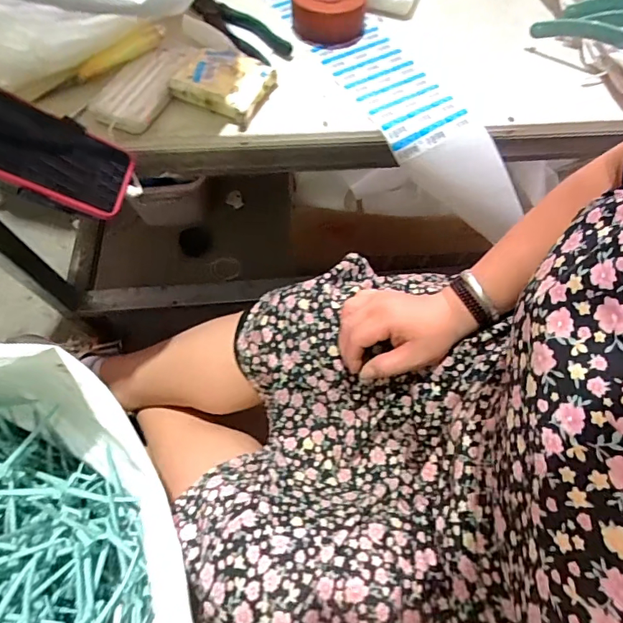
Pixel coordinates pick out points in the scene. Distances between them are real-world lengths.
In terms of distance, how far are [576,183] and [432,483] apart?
314mm

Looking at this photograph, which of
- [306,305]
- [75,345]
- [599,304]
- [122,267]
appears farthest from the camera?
[122,267]

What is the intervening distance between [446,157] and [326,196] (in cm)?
28.3

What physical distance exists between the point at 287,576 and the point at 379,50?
59.1 centimetres

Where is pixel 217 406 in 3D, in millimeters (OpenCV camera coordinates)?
(-124, 122, 630)

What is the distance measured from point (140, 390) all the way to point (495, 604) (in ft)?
1.64

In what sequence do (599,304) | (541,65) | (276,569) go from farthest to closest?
(541,65) → (276,569) → (599,304)

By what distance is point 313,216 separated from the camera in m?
0.78

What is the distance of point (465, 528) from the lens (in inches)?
14.69

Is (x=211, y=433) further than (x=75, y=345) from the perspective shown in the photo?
No

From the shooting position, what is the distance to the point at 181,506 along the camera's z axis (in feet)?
1.68

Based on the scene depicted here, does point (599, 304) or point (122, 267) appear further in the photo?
point (122, 267)

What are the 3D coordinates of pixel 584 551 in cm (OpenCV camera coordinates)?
(11.8, 10.2, 20.5)

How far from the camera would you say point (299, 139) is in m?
0.51

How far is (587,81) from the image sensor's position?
0.53 m

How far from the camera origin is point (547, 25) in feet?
1.74

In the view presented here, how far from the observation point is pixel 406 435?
499 mm

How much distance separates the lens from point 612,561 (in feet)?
0.64

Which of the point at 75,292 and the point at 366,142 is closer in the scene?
the point at 366,142

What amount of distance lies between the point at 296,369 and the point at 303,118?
0.945ft

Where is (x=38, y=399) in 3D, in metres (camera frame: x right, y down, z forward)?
(-0.359, 0.112, 0.635)

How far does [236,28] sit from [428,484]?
0.59 m

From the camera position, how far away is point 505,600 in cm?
34.0
